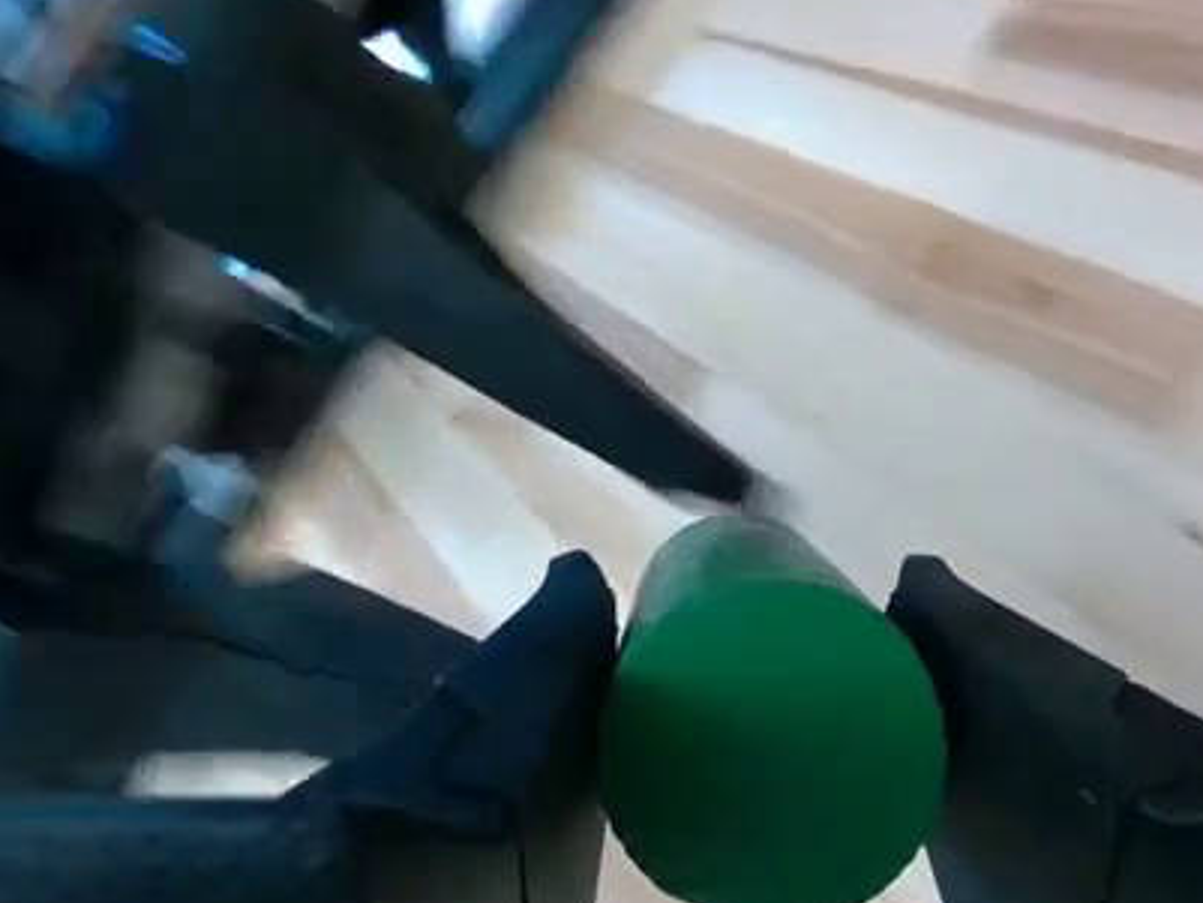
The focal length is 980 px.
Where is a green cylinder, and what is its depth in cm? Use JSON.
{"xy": [775, 721], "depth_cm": 7.9}
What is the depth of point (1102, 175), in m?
0.30
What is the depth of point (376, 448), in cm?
48.2
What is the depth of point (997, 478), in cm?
28.1
